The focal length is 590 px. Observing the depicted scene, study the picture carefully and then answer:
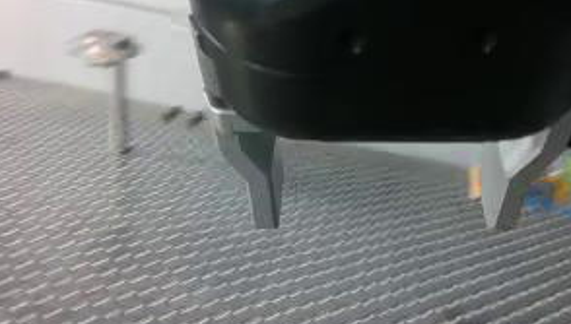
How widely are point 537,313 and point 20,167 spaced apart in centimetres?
43.0

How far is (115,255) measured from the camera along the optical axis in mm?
416

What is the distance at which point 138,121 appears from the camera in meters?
0.663

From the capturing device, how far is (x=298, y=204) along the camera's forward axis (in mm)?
525

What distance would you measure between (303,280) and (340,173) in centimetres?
21.2

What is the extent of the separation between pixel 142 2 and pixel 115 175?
2.074 feet

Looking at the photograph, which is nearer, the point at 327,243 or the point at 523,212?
the point at 327,243

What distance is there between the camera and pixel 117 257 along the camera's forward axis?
41.2 centimetres

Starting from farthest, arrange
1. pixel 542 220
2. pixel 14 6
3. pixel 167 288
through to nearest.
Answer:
pixel 14 6, pixel 542 220, pixel 167 288

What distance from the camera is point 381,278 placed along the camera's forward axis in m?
0.429

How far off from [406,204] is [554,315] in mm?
181

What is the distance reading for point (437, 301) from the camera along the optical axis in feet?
1.340

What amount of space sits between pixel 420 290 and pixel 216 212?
17.8 centimetres

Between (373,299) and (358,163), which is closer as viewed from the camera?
(373,299)

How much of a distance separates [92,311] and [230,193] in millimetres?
194

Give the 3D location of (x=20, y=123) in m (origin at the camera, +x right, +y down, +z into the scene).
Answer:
(-0.259, -0.037, 0.611)

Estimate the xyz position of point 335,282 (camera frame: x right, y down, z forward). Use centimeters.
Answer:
(3.5, 8.6, 41.6)

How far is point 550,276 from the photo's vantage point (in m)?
0.463

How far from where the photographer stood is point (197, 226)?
1.531 ft

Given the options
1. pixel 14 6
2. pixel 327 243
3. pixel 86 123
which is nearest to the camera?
pixel 327 243

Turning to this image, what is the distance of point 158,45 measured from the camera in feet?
3.602

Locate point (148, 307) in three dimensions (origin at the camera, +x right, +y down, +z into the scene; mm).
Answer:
(-83, 89, 365)

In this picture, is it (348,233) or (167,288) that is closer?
(167,288)
